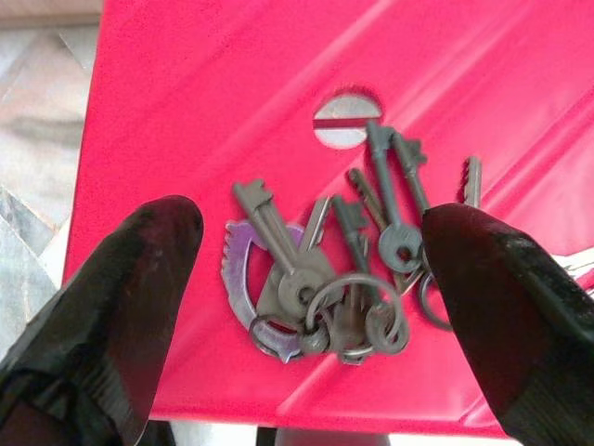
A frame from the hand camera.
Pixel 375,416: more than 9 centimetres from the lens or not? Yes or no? yes
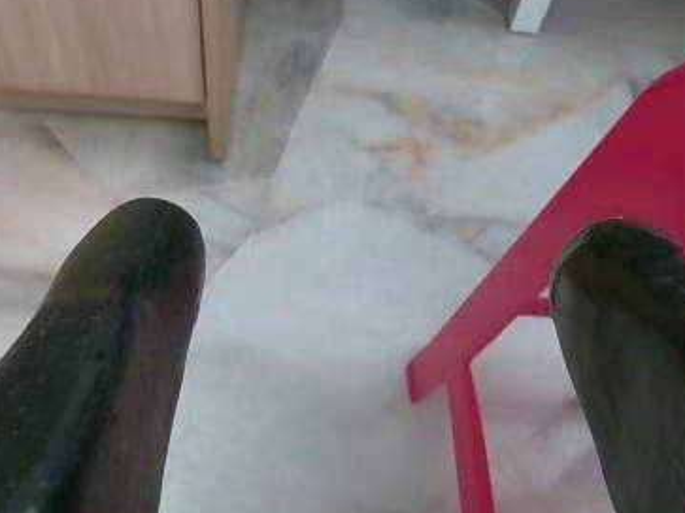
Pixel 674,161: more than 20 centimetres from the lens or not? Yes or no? yes
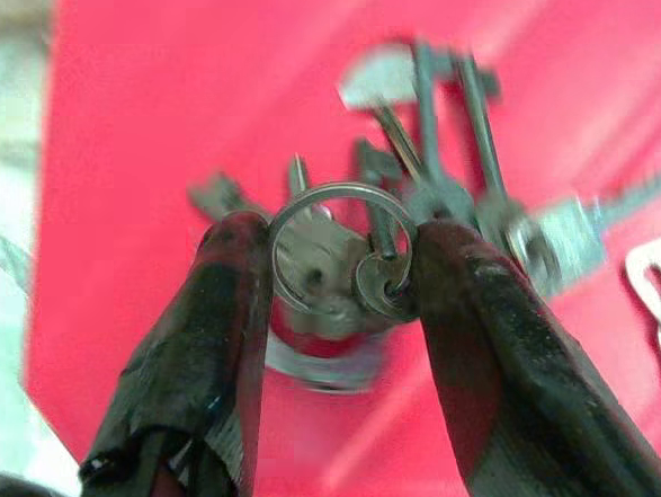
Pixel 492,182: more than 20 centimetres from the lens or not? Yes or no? no
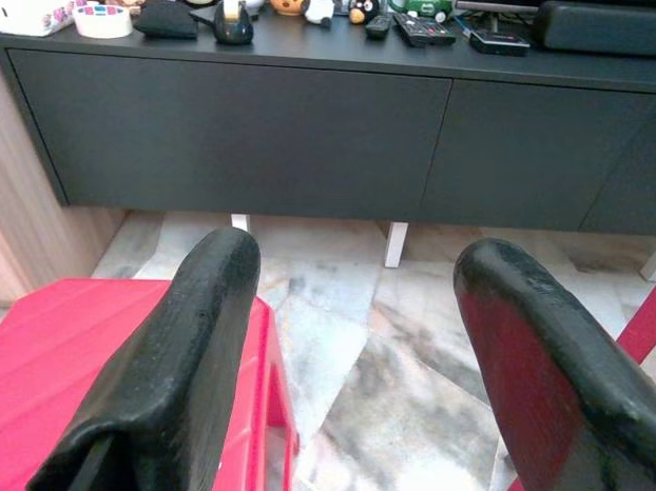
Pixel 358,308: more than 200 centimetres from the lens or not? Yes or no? no
